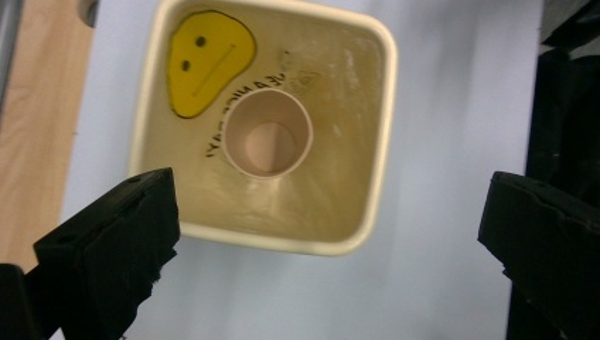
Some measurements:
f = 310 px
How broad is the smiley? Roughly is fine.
I'd say 68 mm.
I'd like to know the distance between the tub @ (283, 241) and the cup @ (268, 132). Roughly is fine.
Just about 156 mm.
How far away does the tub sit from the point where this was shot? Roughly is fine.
It's about 187 mm away.
